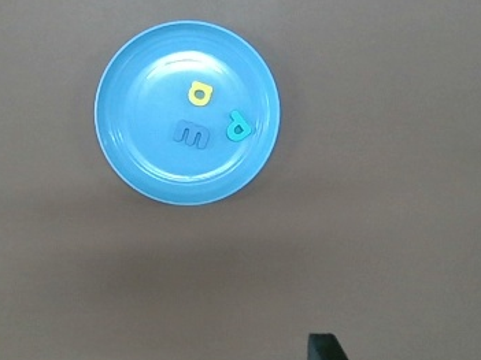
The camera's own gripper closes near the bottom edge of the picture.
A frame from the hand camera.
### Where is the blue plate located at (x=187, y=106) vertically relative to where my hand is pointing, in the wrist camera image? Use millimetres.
Up: 68 mm.

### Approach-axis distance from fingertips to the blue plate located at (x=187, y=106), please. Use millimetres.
426 mm.

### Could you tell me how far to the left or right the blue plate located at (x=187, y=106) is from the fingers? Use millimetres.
Right: 10 mm.

